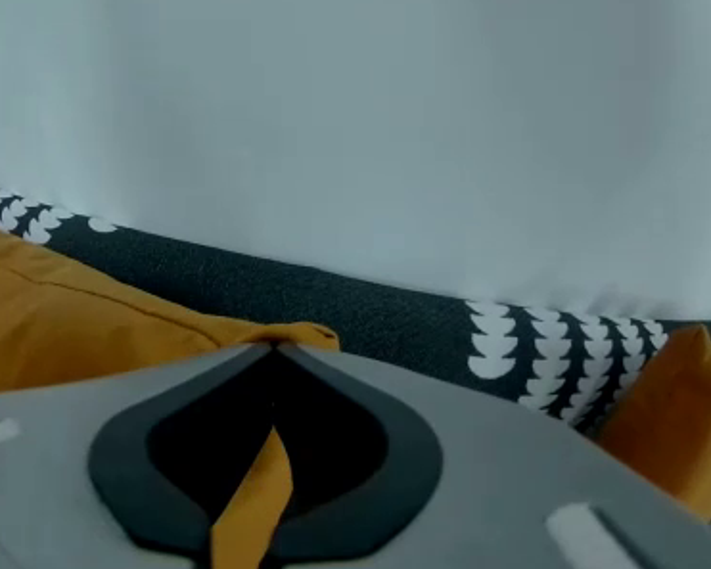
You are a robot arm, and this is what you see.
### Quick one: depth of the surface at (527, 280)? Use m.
0.284 m

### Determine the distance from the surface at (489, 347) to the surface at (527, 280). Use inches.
2.9 in

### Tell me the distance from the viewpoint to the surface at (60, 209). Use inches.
8.8 in

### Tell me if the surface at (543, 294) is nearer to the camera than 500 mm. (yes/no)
yes

